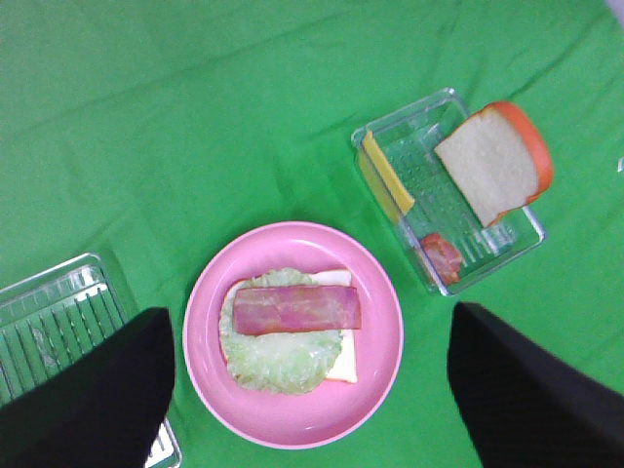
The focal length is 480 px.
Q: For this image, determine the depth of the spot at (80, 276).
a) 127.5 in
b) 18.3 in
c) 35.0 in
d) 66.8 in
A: b)
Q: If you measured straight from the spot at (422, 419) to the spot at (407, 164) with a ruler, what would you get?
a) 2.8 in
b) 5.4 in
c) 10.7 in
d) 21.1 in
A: c)
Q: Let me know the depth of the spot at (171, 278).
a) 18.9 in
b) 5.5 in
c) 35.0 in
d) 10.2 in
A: a)
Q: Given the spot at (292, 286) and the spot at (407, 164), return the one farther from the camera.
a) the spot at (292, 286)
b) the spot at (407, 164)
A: b)
